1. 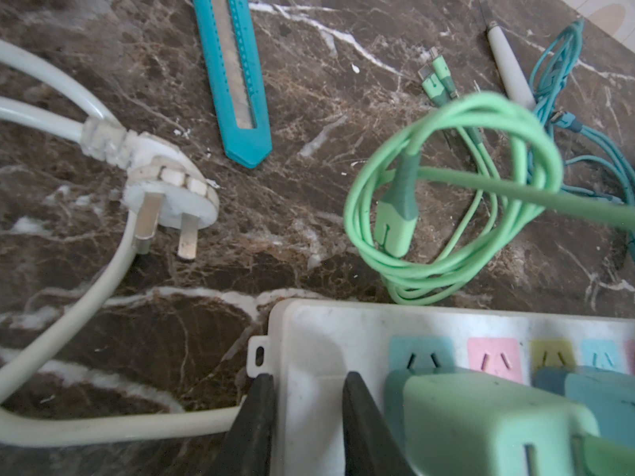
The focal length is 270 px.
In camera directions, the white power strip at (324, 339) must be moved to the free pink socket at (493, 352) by 81 mm right, 15 mm down and 27 mm forward.
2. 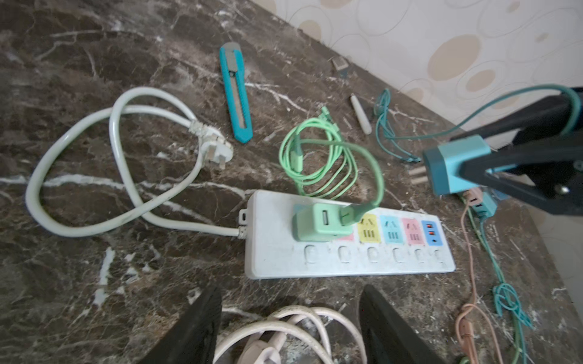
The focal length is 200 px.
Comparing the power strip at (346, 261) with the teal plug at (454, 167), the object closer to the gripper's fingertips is the power strip.
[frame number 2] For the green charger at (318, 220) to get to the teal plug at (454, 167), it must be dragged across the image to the right.
